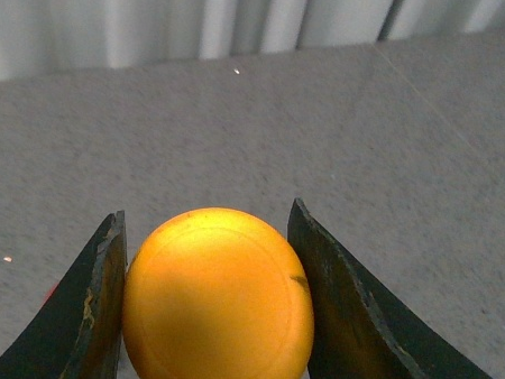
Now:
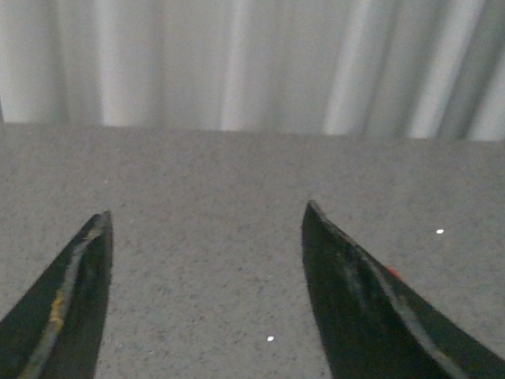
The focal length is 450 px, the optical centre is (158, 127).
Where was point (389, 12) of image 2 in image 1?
out of view
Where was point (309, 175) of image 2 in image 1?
[80, 131]
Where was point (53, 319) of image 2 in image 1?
on the gripper
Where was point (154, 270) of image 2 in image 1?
out of view
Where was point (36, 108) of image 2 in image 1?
out of view
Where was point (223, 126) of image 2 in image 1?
out of view
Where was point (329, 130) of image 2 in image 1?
[113, 67]
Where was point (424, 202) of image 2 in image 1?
[198, 146]
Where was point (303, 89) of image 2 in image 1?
[75, 24]
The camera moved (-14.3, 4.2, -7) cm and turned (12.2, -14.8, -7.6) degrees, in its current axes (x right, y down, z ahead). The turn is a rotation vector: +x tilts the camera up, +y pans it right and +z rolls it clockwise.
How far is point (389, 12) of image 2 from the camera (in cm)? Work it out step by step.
Same point in image 1: out of view, so can't triangulate
Depth by eye ≈ 53.0 cm
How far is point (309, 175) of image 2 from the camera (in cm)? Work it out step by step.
Same point in image 1: (80, 131)
Lens distortion: small
With the camera's turn undone = (80, 131) rotated by (-12.2, 14.8, 7.6) degrees = (190, 225)
Parallax in x = 190 - 309 = -119 px
Pixels from centre = 190 - 158 = 32 px
Depth = (focal length · move right - pixels from centre · move ahead) / parallax = (450 · (-14.3) - 32 · (-7)) / (-119) = (-6435 - (-224)) / (-119) = -6211 / (-119) = 52.2 cm
